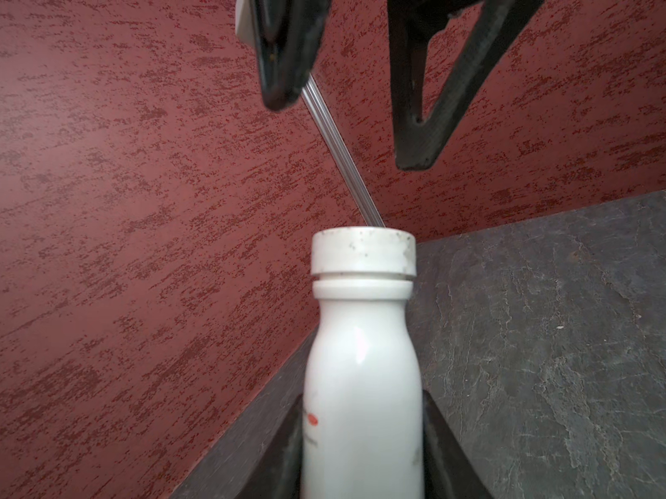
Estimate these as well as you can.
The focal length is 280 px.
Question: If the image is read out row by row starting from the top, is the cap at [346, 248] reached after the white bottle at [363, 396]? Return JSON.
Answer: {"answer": "no"}

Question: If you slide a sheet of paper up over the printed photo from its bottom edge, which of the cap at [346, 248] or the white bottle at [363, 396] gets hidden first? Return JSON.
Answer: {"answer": "the white bottle"}

